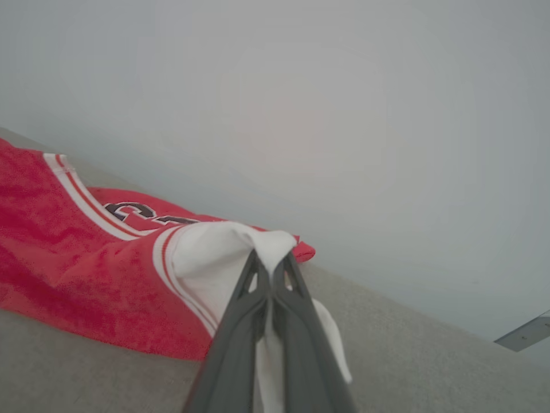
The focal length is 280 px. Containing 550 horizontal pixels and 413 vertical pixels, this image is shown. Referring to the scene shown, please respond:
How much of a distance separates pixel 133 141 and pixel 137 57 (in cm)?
12.9

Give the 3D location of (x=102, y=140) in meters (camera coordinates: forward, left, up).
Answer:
(0.437, 0.274, 0.105)

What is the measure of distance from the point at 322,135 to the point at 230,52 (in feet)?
0.448

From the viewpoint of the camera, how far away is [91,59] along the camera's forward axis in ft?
1.148

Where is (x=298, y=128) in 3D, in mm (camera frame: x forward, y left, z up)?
(334, -28, 92)

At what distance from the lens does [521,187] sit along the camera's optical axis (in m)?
0.305

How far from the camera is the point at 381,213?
1.237 ft

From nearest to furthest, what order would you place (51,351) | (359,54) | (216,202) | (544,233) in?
(51,351), (359,54), (544,233), (216,202)

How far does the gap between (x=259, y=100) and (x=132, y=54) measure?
166 mm

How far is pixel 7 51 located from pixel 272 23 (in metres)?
0.404

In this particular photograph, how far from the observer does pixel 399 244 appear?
40.0cm

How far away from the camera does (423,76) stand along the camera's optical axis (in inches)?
10.48

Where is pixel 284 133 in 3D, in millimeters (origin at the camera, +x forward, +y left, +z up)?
(343, -11, 87)

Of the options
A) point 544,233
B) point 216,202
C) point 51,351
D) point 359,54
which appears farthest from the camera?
point 216,202

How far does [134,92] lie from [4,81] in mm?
257

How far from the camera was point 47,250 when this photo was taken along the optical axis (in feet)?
0.798

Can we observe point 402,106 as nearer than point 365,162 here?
Yes

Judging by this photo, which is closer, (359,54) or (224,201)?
(359,54)

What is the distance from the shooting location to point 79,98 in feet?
1.301

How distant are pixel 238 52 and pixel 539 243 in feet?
1.353

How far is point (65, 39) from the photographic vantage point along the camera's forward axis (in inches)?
13.46

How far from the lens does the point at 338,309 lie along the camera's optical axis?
0.295m
